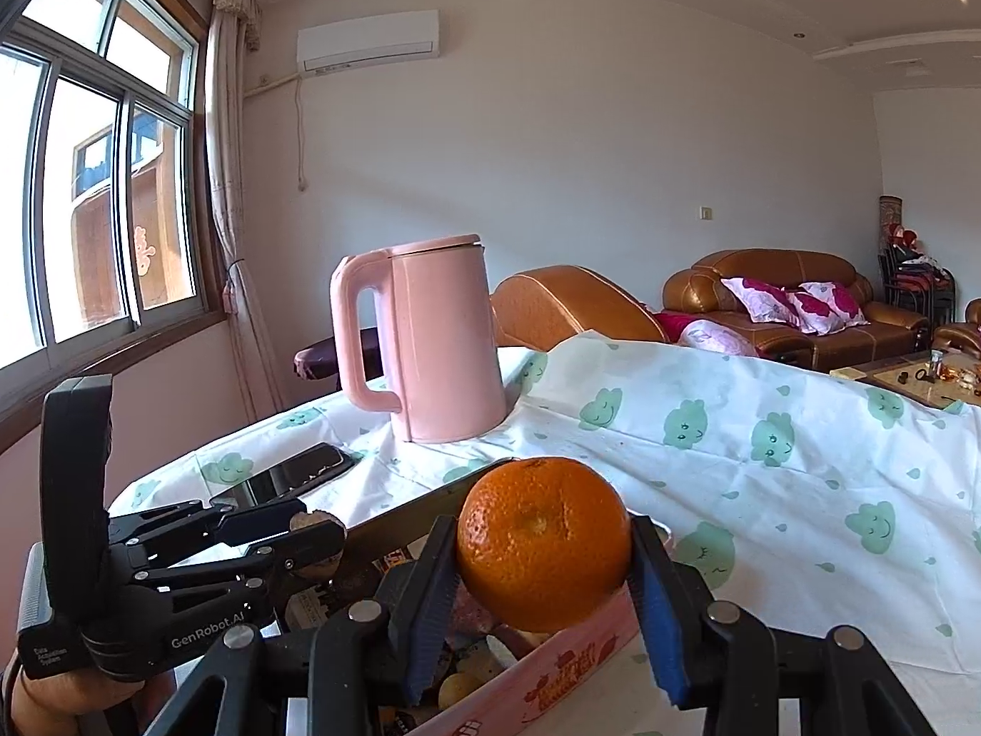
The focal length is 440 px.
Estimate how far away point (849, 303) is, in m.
2.46
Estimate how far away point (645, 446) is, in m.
0.42
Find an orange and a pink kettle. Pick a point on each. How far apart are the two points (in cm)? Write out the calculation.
Orange: pixel (544, 529), depth ≈ 10.1 cm
Pink kettle: pixel (433, 300), depth ≈ 42.1 cm
Gap in the image plane ≈ 17.7 cm
Depth gap = 42.1 - 10.1 = 32.0 cm
Straight-line distance = √(gap in the image plane² + depth gap²) = √(17.7² + 32.0²) = 36.6 cm
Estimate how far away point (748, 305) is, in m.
2.24
